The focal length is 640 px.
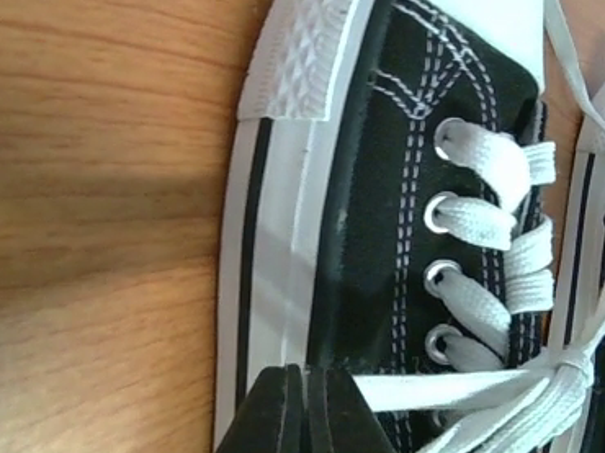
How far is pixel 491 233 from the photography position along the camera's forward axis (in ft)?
0.475

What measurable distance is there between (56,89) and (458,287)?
95mm

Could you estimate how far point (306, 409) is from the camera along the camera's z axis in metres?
0.084

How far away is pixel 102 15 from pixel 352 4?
0.049 meters

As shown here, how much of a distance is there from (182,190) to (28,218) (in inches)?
1.29

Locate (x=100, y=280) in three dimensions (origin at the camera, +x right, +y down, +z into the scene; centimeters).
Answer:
(-3.6, 0.9, 11.4)

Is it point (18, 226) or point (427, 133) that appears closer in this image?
point (18, 226)

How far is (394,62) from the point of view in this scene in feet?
0.421

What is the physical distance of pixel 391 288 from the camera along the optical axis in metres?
0.142

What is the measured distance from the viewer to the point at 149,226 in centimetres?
12.1

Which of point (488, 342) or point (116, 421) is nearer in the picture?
point (116, 421)

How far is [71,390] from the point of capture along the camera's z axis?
111mm

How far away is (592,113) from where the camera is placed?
334mm

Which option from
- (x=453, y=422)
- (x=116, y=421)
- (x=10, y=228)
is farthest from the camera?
(x=453, y=422)

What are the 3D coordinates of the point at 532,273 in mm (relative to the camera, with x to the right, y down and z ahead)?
(53, 11, 149)

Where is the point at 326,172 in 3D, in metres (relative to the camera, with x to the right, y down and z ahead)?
(0.005, -0.011, 0.123)

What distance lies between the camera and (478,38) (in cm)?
14.1

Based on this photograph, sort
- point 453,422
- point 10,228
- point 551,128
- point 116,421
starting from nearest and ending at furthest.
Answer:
1. point 10,228
2. point 116,421
3. point 453,422
4. point 551,128

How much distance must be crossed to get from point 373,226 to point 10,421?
0.244ft

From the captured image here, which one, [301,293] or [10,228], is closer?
[10,228]

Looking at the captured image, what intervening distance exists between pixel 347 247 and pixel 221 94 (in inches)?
1.64

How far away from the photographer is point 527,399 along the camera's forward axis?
14.0 cm
